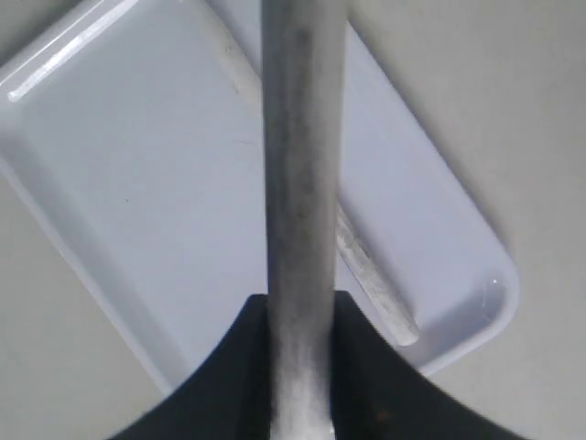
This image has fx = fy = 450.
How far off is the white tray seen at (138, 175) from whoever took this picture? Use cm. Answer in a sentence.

I'd say 24.8 cm.

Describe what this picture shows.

A wrist camera looks down past a grey bar and dark gripper parts at a shallow white tray with a pale stick-like object in it, on a greyish surface.

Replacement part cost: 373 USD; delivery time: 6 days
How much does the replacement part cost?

373 USD

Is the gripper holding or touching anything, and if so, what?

A long grey bar runs between the dark gripper parts, but it isn't clear whether they are holding it.

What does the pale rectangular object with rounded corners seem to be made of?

It seems to be made of smooth plastic.

